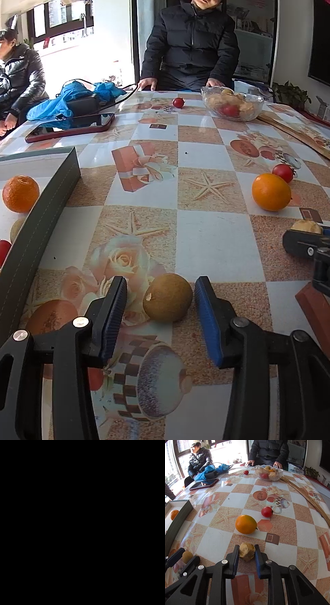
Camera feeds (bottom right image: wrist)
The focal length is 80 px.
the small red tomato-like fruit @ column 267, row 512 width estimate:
2.5 cm
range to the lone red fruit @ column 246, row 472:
30.5 cm
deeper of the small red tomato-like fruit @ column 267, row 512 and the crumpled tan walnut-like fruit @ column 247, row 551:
the small red tomato-like fruit
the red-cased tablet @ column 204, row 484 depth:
28.8 cm
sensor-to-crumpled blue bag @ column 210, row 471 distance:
31.4 cm
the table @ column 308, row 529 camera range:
14.1 cm
